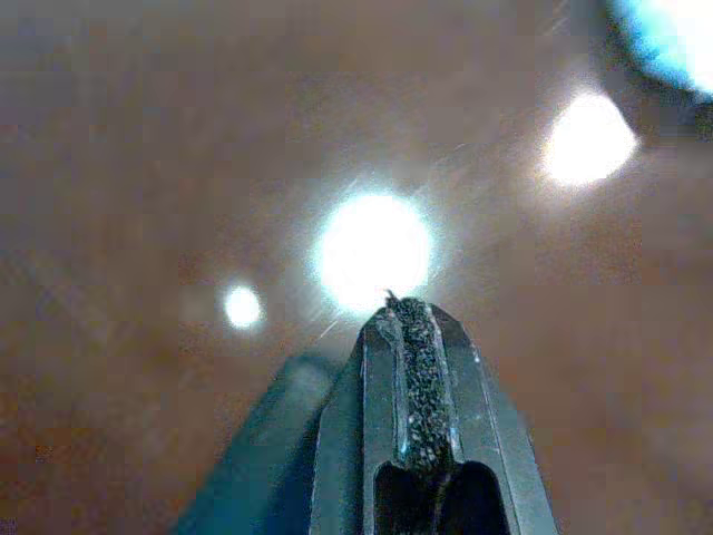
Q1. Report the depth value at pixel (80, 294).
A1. About 10.8cm

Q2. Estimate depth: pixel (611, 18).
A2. About 20.1cm

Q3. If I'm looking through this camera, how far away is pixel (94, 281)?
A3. About 10.9cm

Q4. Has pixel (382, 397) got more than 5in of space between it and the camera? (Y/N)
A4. N

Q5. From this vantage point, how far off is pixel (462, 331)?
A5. About 8.8cm

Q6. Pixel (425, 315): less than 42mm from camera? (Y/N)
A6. N

